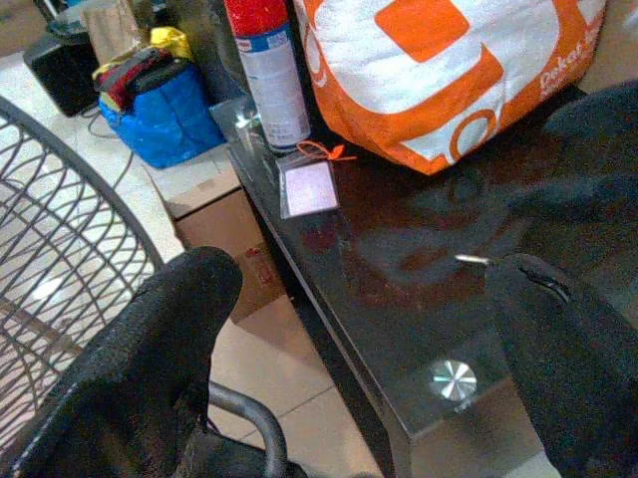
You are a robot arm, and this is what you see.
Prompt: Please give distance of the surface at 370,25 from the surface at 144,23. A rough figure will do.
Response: 1265 millimeters

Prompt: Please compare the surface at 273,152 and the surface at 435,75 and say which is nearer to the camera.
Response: the surface at 435,75

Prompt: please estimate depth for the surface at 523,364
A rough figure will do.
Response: 81 millimeters

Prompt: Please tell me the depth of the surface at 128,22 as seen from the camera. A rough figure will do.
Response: 1266 millimeters

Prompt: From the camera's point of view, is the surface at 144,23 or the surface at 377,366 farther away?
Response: the surface at 144,23

